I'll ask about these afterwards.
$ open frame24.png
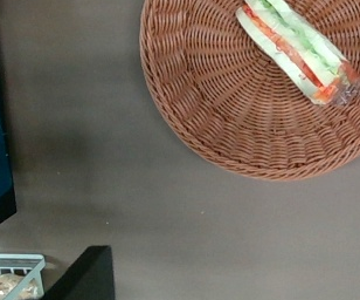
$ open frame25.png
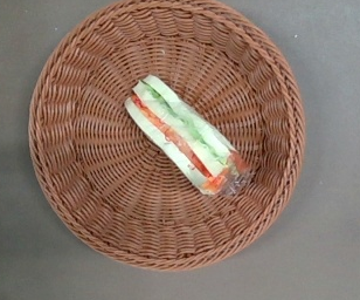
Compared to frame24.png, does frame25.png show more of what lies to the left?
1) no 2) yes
1)
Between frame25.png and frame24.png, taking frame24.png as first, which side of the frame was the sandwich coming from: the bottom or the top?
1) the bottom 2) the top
2)
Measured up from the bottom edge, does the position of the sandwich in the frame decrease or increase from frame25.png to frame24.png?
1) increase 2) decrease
1)
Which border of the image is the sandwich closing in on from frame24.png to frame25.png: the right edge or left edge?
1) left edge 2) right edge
1)
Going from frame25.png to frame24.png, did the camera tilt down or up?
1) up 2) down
2)
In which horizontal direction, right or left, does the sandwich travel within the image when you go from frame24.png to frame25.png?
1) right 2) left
2)
